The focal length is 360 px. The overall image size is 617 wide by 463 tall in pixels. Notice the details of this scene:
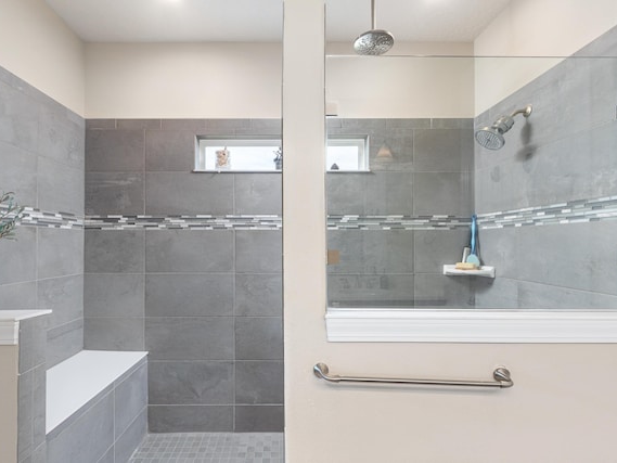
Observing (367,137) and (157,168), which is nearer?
(367,137)

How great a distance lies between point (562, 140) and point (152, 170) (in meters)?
2.37

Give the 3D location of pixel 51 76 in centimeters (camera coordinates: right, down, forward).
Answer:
(-158, -95, 217)

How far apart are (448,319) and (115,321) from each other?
2.27 meters

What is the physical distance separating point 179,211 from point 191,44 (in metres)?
1.19

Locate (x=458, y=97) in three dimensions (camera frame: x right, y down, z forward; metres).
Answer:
(0.82, -0.74, 2.02)

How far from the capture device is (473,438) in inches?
43.7

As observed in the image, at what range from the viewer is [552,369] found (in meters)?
1.13

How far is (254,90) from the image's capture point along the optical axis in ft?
8.38

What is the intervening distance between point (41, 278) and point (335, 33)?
6.80 ft

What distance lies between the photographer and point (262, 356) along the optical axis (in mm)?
2509

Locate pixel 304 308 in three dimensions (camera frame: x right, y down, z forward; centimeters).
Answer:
(-1, 23, 110)

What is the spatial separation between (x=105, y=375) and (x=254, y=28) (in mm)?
2367

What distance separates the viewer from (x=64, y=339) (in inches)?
89.1

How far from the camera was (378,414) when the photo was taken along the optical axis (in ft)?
3.61

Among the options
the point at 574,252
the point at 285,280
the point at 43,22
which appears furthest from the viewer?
the point at 43,22

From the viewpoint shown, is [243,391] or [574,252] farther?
[243,391]

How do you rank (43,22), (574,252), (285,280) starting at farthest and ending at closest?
(43,22) → (574,252) → (285,280)

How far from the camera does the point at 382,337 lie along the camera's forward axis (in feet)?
3.61

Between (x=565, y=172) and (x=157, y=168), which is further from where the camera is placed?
(x=157, y=168)

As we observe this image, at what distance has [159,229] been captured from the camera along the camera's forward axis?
251 centimetres

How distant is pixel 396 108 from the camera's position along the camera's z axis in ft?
6.50

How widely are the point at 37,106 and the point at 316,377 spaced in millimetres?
2176
